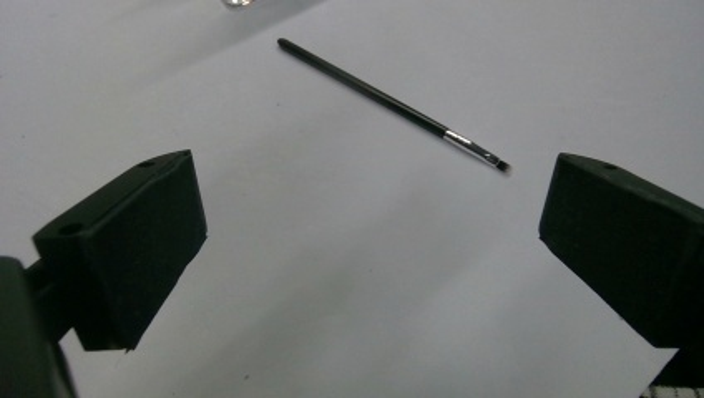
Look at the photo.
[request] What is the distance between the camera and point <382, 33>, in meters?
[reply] about 0.225 meters
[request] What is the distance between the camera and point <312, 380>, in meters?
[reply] about 0.139 meters
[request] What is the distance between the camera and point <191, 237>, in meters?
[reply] about 0.085 meters
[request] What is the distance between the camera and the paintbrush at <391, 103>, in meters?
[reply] about 0.197 meters
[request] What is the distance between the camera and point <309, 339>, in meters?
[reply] about 0.145 meters
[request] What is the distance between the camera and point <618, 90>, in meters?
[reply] about 0.208 meters
